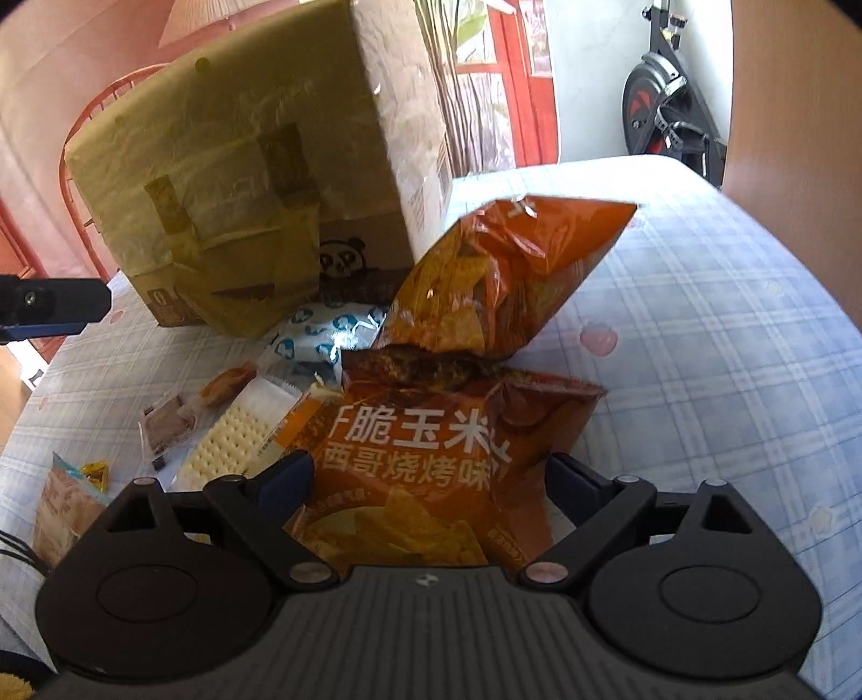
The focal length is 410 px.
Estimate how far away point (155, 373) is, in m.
0.32
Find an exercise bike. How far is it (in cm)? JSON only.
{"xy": [666, 112], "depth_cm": 68.7}
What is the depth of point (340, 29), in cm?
15.2
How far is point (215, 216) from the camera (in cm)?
24.3
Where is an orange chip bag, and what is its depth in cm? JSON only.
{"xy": [510, 263], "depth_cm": 16.9}
